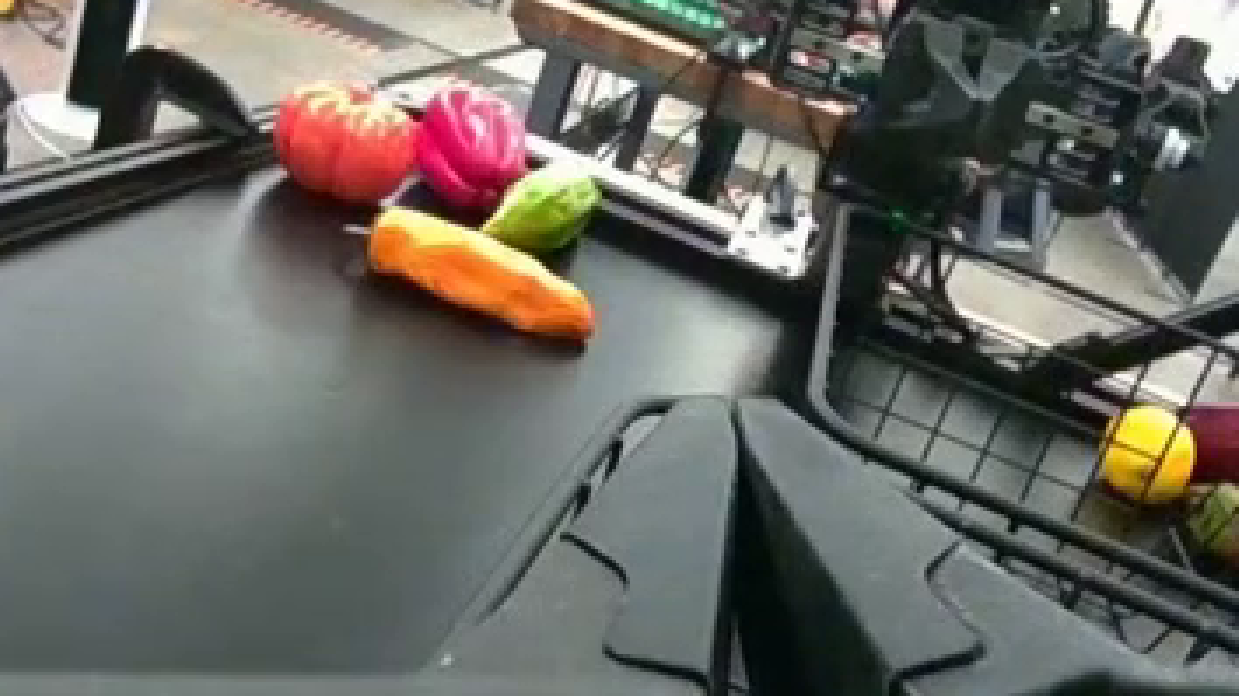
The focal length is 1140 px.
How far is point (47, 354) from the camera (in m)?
0.422
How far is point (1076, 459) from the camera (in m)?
0.672
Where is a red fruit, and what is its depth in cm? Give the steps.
Position in the image: (337, 131)
Opposite edges: (278, 143), (414, 143)
Apparent size = 414 - 278 = 136 px
Real size ≈ 7.7 cm
Distance = focal length × real size / apparent size = 1140 × 7.7 / 136 = 64.5 cm
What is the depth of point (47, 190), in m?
0.521
